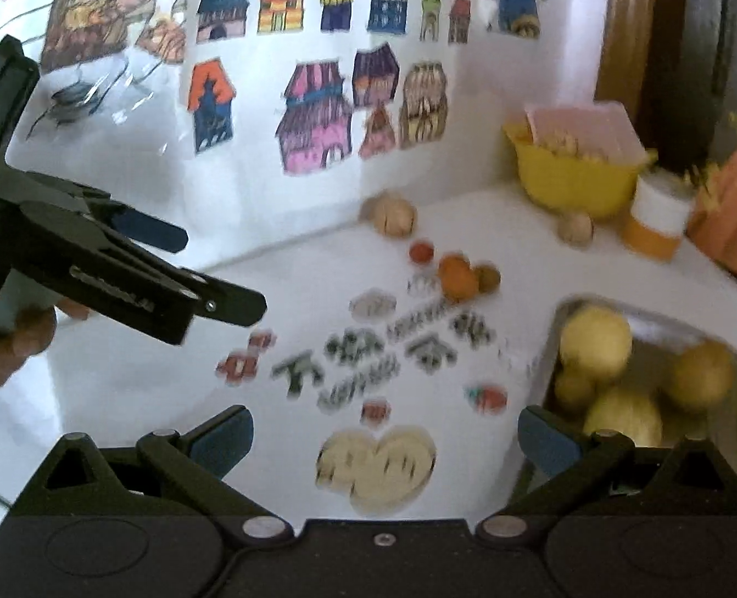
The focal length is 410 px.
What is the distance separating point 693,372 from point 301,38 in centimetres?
41.3

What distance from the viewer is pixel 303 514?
0.203 m

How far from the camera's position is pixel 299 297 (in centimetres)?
35.6

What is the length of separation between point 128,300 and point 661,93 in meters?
0.795

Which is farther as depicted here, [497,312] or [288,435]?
[497,312]

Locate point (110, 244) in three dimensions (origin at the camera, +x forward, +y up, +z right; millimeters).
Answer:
(137, 22, -101)

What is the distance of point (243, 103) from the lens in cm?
31.6

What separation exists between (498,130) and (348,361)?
1.382 feet

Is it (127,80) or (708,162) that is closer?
(127,80)

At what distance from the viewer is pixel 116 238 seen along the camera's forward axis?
0.460 feet

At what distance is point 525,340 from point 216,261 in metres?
0.295

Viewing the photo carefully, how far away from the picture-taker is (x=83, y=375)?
0.267 meters

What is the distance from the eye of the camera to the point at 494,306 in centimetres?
35.3

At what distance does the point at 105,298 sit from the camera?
5.30 inches

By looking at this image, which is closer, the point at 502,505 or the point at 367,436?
the point at 502,505

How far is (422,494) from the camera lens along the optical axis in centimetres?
21.5

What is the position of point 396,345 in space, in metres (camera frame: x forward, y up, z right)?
(0.312, -0.036, 0.021)

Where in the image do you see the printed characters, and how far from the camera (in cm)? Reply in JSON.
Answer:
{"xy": [375, 355], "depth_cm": 30.4}
